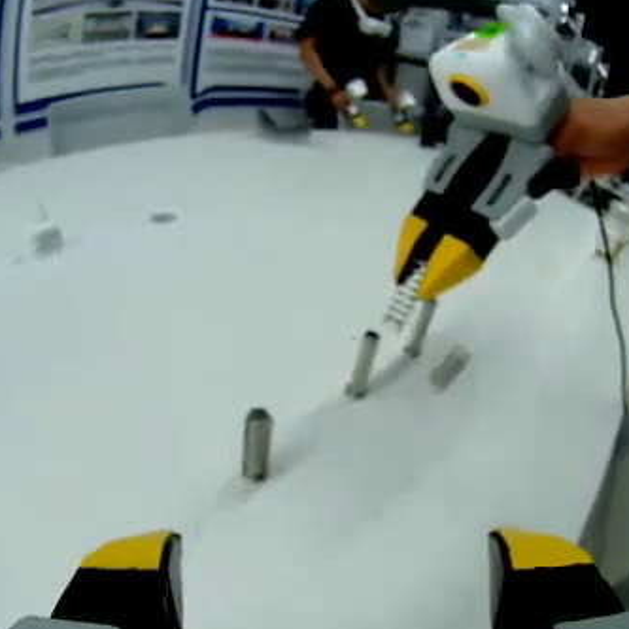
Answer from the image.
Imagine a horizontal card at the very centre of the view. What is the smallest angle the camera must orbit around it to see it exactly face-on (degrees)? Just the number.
56
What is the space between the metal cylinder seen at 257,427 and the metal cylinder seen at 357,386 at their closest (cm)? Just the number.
9.4
